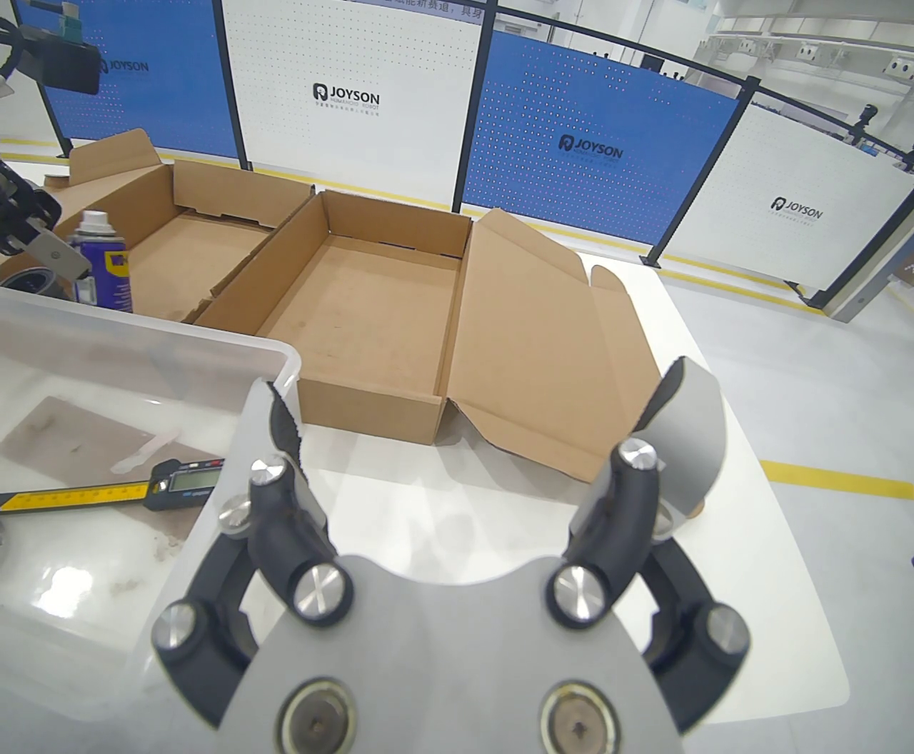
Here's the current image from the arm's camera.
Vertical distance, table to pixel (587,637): 8.2 inches
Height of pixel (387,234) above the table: 0.7 inches
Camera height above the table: 10.8 inches
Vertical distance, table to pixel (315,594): 8.1 inches
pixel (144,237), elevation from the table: 0.0 inches
